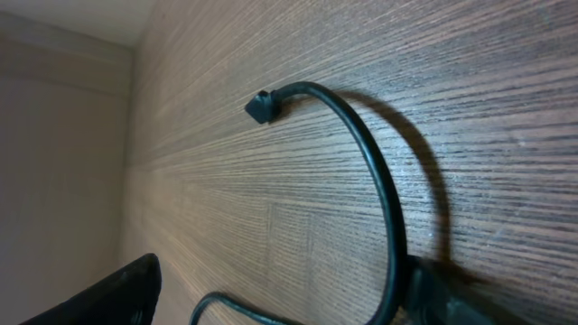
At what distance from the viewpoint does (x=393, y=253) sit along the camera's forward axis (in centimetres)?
9.2

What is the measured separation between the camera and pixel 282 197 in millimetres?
163

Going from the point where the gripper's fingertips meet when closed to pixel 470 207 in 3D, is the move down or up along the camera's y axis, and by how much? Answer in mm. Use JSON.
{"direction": "up", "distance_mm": 21}

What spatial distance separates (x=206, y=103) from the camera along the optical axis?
268 millimetres

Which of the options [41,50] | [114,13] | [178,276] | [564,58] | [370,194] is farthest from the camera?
[41,50]

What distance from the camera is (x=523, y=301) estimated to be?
0.075m

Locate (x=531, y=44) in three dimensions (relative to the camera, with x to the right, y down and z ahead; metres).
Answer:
(0.066, -0.031, 0.078)

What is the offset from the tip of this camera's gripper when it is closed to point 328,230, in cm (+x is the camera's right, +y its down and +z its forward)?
(1.9, -0.4, 3.8)

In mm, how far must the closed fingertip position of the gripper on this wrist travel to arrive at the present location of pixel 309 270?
51

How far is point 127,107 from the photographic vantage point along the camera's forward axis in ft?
2.225

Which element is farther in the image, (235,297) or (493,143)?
(235,297)

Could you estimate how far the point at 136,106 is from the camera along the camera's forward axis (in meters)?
0.583

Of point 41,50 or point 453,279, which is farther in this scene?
point 41,50

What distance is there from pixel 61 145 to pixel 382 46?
716 millimetres

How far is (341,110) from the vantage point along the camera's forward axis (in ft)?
0.359

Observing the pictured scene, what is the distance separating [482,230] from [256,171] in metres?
0.129

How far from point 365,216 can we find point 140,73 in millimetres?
589

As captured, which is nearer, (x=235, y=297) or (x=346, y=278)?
(x=346, y=278)

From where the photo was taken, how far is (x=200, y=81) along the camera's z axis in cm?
28.5

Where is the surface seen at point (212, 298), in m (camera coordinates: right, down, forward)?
(-0.056, 0.104, 0.223)

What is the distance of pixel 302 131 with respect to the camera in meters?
0.153

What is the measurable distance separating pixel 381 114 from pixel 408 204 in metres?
0.036

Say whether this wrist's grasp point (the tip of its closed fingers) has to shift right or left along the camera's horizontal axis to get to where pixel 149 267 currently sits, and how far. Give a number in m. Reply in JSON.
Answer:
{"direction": "left", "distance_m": 0.039}

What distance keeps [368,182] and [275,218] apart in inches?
2.69

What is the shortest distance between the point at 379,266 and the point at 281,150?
0.083 metres

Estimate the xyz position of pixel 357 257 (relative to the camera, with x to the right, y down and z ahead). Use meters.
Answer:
(0.029, 0.039, 0.118)

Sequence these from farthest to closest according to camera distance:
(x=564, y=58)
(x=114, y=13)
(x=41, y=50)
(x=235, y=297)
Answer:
1. (x=41, y=50)
2. (x=114, y=13)
3. (x=235, y=297)
4. (x=564, y=58)
